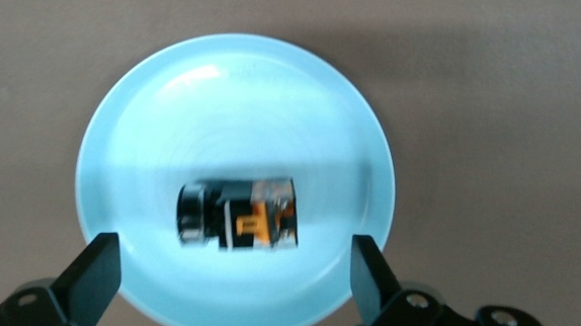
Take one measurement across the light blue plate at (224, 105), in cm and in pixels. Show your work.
Real size ≈ 18.5 cm
Edges: (149, 315), (317, 58)
Size in the image = √((317 − 149)² + (315 − 58)²) = 307 px
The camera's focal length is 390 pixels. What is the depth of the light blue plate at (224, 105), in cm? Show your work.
Distance from the camera = focal length × real size ÷ size in the image = 390 × 18.5 ÷ 307 = 23.5 cm
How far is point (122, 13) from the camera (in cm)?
23.3
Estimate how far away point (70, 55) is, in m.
0.237
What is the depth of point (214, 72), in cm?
22.6
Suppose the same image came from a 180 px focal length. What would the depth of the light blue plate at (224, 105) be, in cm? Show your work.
Distance from the camera = focal length × real size ÷ size in the image = 180 × 18.5 ÷ 307 = 10.8 cm
